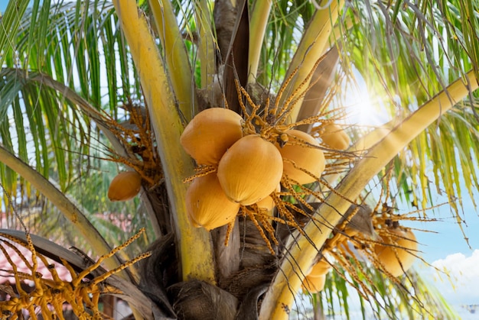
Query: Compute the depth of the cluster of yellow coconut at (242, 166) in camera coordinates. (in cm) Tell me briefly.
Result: The camera is separated from the cluster of yellow coconut at (242, 166) by 216.3 cm.
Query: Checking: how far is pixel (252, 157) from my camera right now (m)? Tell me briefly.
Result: The camera sees pixel (252, 157) at a depth of 2.162 m.
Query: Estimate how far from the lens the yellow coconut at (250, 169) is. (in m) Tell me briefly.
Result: The range from the camera to the yellow coconut at (250, 169) is 2.161 m.
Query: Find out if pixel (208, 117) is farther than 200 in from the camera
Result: No
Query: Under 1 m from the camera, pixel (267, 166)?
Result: No
